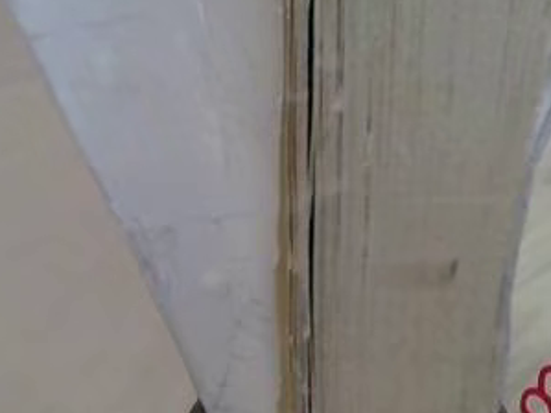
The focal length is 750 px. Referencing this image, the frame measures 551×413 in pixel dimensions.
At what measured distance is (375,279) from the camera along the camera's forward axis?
61mm

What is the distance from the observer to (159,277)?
64mm

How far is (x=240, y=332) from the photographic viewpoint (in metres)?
0.063

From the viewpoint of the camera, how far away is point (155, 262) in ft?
0.208

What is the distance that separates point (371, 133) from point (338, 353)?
18 mm

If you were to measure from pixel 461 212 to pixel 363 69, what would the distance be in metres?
0.014

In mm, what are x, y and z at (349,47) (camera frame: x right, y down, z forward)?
(6, -12, 59)

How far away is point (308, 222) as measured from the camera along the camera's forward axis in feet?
0.201

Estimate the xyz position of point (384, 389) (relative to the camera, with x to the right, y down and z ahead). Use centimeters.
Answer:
(0.9, 1.5, 6.1)

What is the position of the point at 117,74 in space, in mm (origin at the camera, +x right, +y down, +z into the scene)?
(-13, -11, 61)

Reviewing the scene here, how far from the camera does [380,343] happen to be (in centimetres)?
6.1

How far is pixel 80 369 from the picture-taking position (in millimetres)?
466

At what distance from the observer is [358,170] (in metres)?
0.060

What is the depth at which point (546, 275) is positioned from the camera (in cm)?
38.1
